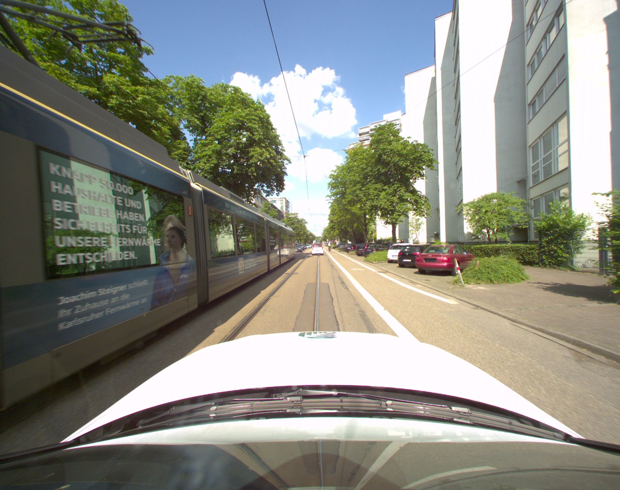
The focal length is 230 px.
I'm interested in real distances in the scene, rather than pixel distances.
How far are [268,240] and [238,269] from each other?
486cm

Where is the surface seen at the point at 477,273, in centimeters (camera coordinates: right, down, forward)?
(597, 108, 848)

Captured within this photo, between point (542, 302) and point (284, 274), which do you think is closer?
point (542, 302)

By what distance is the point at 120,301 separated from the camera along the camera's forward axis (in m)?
2.94

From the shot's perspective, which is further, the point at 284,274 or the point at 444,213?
the point at 444,213

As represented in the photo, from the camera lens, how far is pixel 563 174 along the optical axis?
40.6 ft

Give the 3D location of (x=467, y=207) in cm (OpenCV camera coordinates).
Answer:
(1108, -260, 1675)

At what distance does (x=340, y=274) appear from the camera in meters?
11.7

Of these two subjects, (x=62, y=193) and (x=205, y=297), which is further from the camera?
(x=205, y=297)

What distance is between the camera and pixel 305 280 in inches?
383

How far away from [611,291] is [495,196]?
1269 cm

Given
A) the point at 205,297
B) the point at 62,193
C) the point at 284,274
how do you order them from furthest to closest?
the point at 284,274 → the point at 205,297 → the point at 62,193

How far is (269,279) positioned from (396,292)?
17.8 ft

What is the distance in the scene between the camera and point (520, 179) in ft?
58.8

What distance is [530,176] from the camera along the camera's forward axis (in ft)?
54.1

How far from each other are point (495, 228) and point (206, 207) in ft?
60.6

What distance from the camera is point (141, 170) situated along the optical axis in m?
3.50

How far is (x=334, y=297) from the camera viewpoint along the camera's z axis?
6708 millimetres

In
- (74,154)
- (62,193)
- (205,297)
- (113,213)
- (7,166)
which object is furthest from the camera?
(205,297)

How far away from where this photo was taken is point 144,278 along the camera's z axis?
335cm

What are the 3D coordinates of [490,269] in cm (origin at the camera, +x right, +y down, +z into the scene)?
(643, 91, 844)

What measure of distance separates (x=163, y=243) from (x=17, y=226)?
1.83 metres

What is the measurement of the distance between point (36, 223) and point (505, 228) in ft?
66.9
